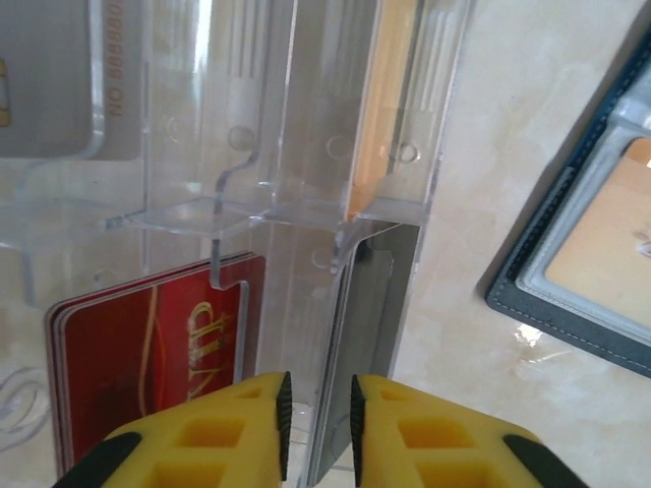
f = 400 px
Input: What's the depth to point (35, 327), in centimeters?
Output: approx. 18.8 cm
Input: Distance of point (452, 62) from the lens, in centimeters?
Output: approx. 13.5 cm
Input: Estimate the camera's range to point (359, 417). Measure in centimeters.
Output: approx. 8.5 cm
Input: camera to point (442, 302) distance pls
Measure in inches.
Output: approx. 6.3 in
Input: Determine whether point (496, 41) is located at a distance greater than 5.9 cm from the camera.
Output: yes
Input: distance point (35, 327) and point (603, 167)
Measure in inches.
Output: approx. 9.6 in
